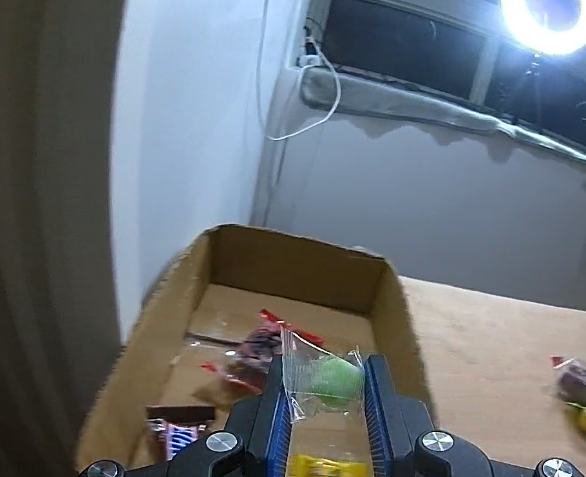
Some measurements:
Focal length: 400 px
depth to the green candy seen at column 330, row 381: 11 centimetres
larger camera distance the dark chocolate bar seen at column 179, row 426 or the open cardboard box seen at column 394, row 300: the open cardboard box
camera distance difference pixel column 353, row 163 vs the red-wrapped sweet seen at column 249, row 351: 55 centimetres
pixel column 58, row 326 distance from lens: 20 centimetres
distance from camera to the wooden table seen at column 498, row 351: 35 centimetres
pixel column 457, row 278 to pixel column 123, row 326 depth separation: 70 centimetres
